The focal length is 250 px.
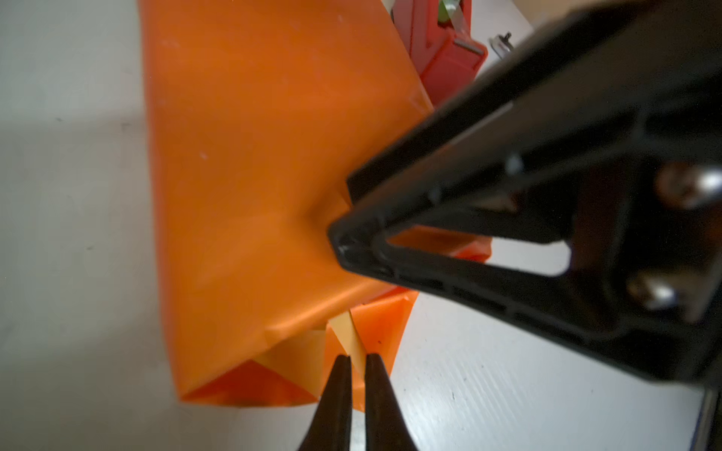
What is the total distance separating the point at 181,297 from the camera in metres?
0.066

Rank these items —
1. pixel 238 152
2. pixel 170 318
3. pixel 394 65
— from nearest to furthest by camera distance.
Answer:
1. pixel 170 318
2. pixel 238 152
3. pixel 394 65

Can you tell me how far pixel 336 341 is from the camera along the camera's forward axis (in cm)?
14.5

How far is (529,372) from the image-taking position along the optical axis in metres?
0.191

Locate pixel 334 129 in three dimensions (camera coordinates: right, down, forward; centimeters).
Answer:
(-1.1, -3.8, 10.7)

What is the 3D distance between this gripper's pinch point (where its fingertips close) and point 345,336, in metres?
0.056

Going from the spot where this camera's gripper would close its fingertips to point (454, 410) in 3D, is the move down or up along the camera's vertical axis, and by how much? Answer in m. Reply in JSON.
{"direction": "down", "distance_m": 0.060}

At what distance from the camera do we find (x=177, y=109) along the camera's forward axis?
8.6 cm

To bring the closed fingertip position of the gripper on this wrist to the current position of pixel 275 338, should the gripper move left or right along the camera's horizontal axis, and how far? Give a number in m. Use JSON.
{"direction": "left", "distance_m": 0.023}

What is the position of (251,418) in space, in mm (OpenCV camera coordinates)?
(-54, 89, 124)

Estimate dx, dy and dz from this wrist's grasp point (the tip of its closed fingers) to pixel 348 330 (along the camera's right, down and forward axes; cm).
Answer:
(-0.6, 0.8, 5.6)

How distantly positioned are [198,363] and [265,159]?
0.061m

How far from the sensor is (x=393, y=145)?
0.084m

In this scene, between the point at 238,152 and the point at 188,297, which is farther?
the point at 238,152

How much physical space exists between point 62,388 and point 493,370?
0.238 metres

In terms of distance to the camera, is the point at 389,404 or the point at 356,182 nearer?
the point at 389,404

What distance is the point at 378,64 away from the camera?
13.6cm

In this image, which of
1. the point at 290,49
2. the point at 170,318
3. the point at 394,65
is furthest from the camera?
the point at 394,65

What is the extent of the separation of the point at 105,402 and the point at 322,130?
0.145 m

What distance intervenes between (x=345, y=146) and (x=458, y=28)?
0.707 feet

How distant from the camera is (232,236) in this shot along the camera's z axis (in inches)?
2.97

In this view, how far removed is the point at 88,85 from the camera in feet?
0.509

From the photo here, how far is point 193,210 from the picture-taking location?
75 millimetres

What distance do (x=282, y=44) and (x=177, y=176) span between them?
78 millimetres

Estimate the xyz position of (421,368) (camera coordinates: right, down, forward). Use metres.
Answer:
(0.040, 0.087, 0.164)

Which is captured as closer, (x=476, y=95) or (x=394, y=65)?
(x=476, y=95)

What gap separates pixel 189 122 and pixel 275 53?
0.051m
